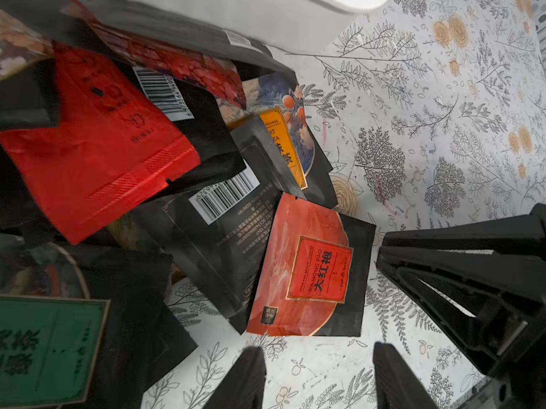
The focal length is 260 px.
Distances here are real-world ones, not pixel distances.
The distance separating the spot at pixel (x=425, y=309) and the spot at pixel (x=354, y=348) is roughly 2.6 inches.
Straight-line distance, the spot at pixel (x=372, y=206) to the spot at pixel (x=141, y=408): 7.2 inches.
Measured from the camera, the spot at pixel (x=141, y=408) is 5.4 inches away.
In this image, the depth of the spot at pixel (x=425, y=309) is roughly 5.6 inches.
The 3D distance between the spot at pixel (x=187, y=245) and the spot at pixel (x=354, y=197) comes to 4.9 inches.
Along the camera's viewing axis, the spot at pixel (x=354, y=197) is 8.0 inches out.
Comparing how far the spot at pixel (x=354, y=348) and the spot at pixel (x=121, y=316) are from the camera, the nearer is the spot at pixel (x=121, y=316).
